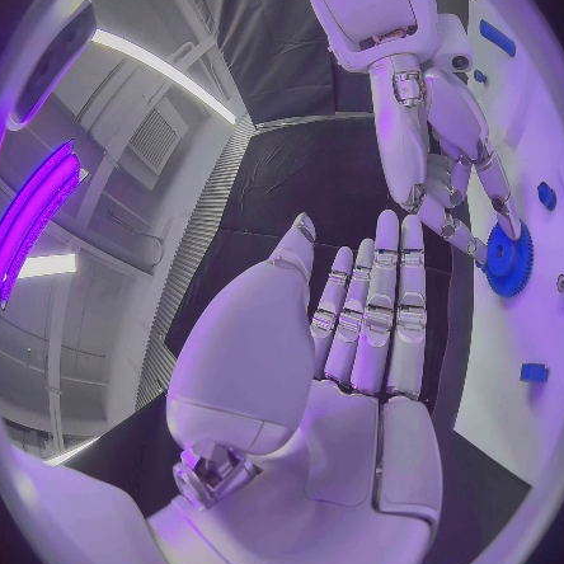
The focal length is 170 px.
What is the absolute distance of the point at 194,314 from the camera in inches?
39.13

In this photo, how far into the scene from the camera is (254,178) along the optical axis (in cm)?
108.5

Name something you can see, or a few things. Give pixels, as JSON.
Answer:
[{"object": "gear", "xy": [507, 258]}]

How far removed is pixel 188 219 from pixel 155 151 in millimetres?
808

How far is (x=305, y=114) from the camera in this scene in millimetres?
1027

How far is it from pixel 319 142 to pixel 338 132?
13.8 centimetres

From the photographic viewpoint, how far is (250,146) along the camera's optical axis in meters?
1.224

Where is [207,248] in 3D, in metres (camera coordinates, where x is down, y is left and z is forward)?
(-0.185, 0.514, 1.116)

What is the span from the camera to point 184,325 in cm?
100.6

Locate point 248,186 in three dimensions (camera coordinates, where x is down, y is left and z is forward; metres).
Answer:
(-0.524, 0.232, 1.092)

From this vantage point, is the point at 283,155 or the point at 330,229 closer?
the point at 330,229

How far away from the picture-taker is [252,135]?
1275 mm

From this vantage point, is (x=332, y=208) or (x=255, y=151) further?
(x=255, y=151)

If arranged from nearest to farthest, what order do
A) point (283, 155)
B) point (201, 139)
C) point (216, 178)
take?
point (283, 155)
point (216, 178)
point (201, 139)

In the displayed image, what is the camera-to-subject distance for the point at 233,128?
150.8 cm

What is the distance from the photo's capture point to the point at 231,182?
47.07 inches

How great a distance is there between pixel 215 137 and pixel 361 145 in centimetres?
163.8

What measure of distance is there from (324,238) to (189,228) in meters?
1.129
